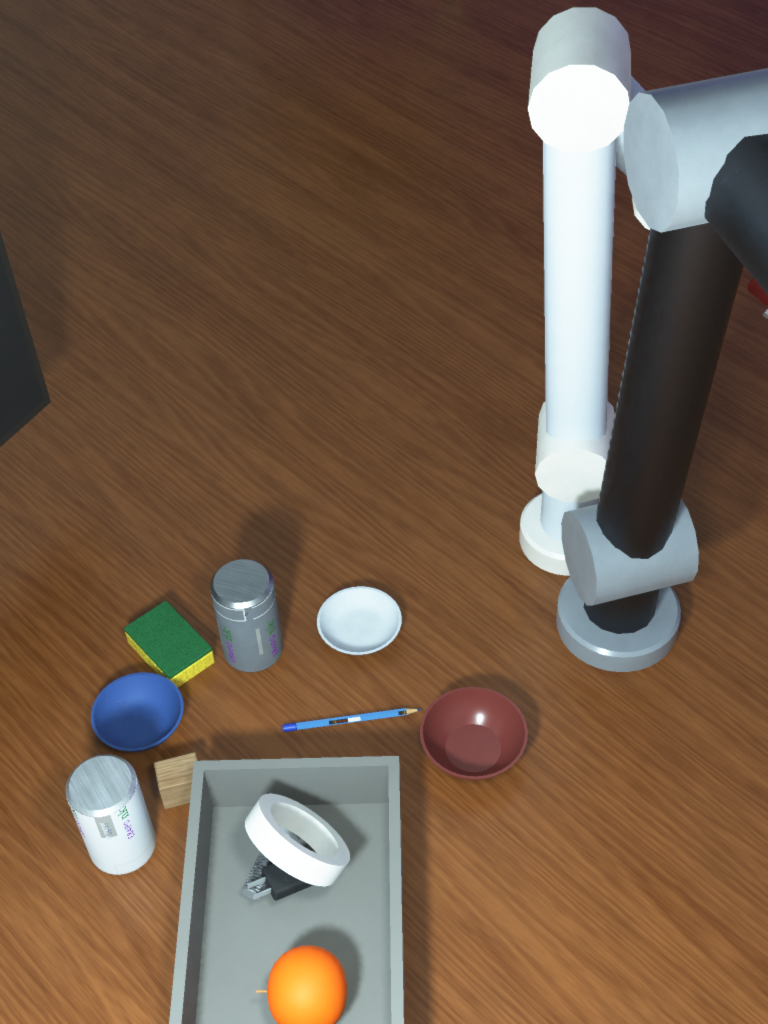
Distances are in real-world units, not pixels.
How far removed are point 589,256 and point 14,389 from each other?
0.686m

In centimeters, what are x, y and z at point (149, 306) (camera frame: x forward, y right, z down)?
(192.3, -32.5, -28.5)

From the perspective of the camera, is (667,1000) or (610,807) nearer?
(667,1000)

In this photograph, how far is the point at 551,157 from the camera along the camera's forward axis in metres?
1.207

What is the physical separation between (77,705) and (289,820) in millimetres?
300

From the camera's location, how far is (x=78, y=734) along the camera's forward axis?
4.810 feet

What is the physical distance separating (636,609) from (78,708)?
0.603 metres

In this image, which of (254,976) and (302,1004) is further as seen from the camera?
(254,976)

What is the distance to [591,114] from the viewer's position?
1.144 meters

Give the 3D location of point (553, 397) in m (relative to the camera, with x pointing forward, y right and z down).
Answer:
(1.420, 0.173, -0.117)

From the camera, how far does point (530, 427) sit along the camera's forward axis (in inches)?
68.64

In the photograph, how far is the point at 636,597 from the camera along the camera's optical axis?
1.439 m

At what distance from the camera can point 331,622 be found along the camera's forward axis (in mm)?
1544

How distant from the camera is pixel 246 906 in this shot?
1328 mm

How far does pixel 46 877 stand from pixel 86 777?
5.53 inches

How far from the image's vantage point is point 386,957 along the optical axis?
4.232 ft

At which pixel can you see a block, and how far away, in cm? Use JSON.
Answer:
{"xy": [175, 779], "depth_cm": 138.0}

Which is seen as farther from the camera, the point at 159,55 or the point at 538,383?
the point at 159,55
